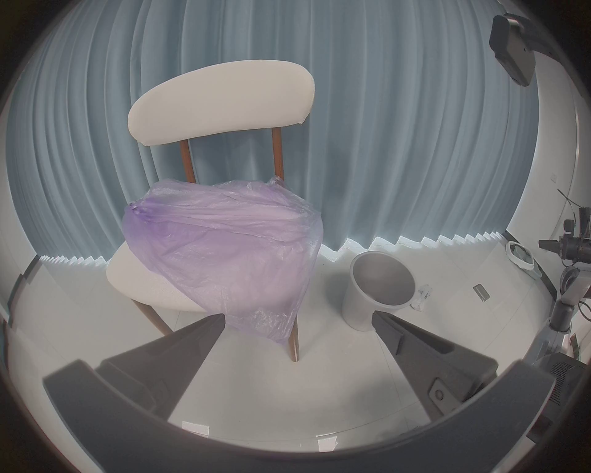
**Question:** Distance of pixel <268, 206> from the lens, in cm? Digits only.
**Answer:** 29.4

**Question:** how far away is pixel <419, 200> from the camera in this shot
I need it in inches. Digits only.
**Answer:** 29.4

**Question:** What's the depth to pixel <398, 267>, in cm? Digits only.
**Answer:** 50.4

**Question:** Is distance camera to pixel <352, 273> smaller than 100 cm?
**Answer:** yes

